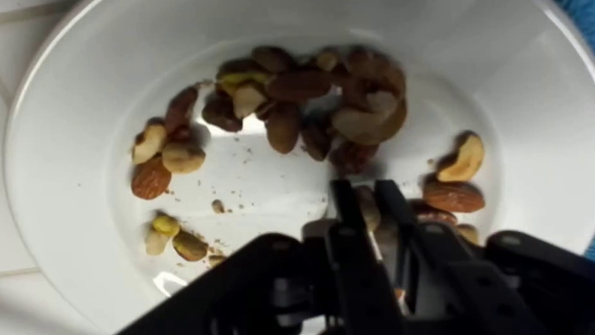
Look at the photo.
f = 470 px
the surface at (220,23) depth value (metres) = 0.128
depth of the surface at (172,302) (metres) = 0.099
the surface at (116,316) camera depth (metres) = 0.204
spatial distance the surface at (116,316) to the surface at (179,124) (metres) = 0.104
